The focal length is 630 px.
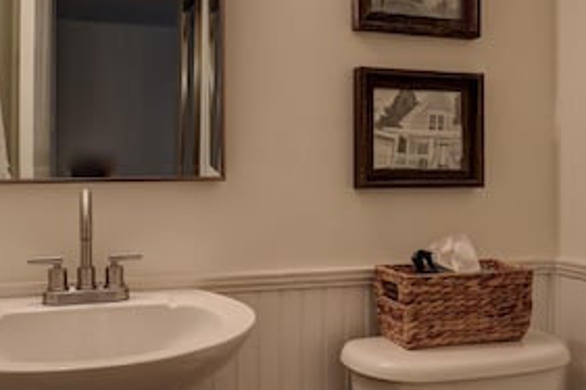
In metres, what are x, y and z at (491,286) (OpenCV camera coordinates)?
(0.44, 0.20, 1.41)

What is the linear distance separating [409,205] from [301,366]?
0.48 m

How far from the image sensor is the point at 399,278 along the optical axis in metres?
1.42

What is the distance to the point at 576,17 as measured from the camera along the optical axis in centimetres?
165

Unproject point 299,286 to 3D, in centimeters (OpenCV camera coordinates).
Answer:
(2, 22, 152)

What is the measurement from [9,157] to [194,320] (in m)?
0.52

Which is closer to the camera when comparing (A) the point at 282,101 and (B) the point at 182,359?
(B) the point at 182,359

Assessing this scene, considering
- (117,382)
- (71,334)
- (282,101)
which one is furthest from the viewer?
(282,101)

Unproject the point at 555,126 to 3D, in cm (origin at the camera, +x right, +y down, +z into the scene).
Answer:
(73, -19, 174)

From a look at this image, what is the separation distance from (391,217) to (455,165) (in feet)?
0.74

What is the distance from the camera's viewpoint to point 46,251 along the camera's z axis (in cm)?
136

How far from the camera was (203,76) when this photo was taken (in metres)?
1.43

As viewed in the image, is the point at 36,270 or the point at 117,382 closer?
the point at 117,382

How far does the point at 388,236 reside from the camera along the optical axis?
1605mm

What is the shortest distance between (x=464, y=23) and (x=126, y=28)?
86 centimetres

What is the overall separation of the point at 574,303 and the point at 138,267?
113 centimetres

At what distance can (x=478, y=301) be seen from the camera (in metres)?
1.41

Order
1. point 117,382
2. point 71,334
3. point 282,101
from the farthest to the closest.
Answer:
1. point 282,101
2. point 71,334
3. point 117,382

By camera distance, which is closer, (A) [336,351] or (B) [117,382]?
(B) [117,382]

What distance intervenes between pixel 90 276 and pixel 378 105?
0.79 meters

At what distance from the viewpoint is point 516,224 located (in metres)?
1.72

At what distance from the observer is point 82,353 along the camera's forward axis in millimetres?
1259

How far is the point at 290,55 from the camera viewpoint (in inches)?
59.5
